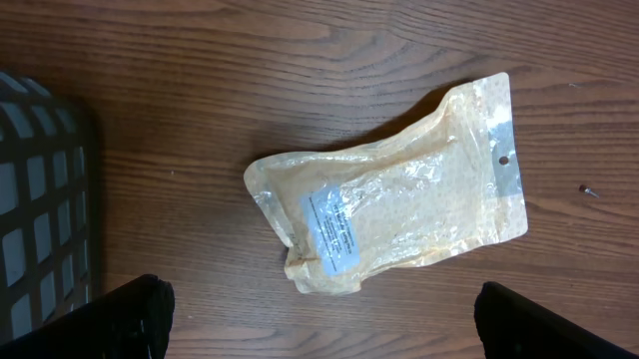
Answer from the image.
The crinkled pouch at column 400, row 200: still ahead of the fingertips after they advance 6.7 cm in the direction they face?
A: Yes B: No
A
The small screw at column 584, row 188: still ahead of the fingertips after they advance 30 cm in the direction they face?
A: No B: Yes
A
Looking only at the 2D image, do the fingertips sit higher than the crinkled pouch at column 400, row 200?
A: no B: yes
A
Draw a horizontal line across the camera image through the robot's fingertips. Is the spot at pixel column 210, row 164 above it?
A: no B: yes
B
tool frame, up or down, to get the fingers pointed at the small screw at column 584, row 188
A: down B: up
A
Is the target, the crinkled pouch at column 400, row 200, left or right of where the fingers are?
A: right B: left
A
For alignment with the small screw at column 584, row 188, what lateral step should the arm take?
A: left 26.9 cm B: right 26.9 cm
B
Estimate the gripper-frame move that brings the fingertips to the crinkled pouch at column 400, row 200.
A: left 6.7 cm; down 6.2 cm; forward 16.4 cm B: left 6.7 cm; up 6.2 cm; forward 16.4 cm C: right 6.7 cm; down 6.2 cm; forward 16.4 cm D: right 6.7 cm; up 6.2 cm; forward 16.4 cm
C
